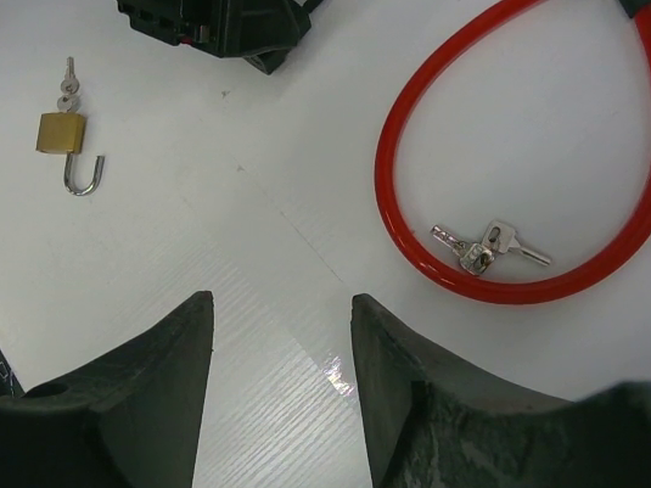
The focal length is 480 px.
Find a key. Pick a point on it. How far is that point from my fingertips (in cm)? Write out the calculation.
Where the fingertips would meet: pixel (281, 306), depth: about 14.9 cm
Key: pixel (500, 240), depth: about 28.9 cm
Forward = object depth - fingertip depth = 28.9 - 14.9 = 14.0 cm
Right of the fingertips: about 13.3 cm
Down from the fingertips: about -2.2 cm
Distance = sqrt(forward^2 + right^2 + down^2) = sqrt(14.0^2 + 13.3^2 + (-2.2)^2) = 19.4 cm
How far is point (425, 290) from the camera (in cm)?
29.8
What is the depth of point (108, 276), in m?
0.357
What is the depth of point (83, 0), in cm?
40.6
